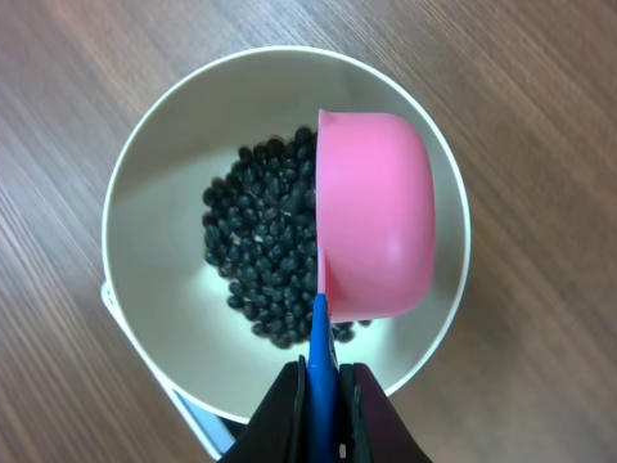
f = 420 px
camera to pixel (555, 304) distance pls
In cm, please. 24.9 cm
How far is pixel (600, 215) located from pixel (310, 93) (cm)? 19.0 cm
Is pixel (567, 19) more remote from the camera than pixel (310, 93)? yes
Checking: how far is pixel (219, 432) from my camera right now (cm)? 27.9 cm
Report the depth value at pixel (192, 345). In cm, please. 21.8 cm
I need the actual distance from pixel (219, 432) to pixel (555, 304), not the on-screen one. In cm, please. 23.2 cm
I'd like the distance from the camera to pixel (491, 116). In cm, please. 26.0 cm
